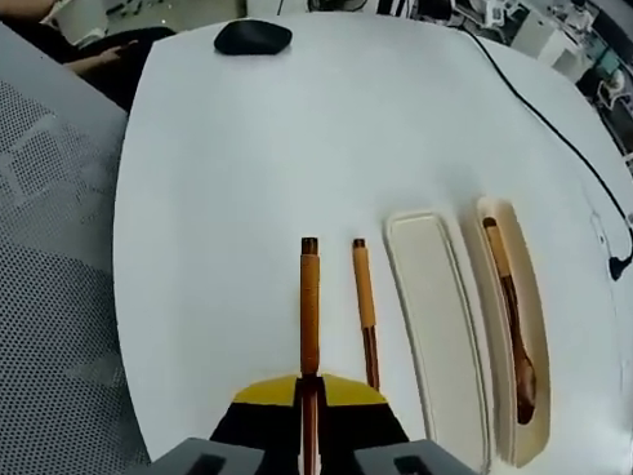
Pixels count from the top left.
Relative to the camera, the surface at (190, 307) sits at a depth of 16.9 cm.
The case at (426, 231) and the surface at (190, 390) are 21.1 cm apart.
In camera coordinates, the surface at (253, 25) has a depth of 26.2 cm.
